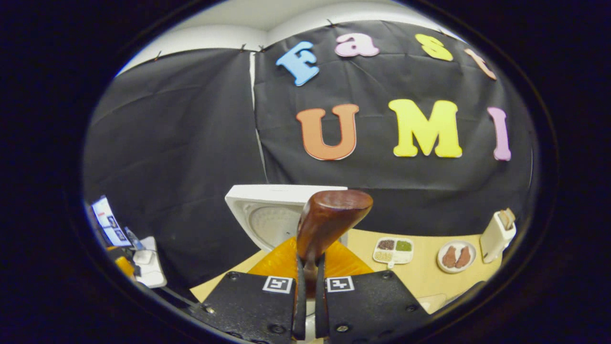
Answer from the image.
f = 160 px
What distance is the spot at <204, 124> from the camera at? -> roughly 797 mm
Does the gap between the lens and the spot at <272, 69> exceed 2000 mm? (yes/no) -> no
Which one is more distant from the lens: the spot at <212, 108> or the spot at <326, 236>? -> the spot at <212, 108>
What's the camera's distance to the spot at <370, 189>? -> roughly 682 mm
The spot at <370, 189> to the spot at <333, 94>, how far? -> roughly 547 mm
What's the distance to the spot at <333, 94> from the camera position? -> roughly 641 mm
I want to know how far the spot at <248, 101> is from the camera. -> roughly 731 mm
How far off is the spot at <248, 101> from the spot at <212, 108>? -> roughly 290 mm
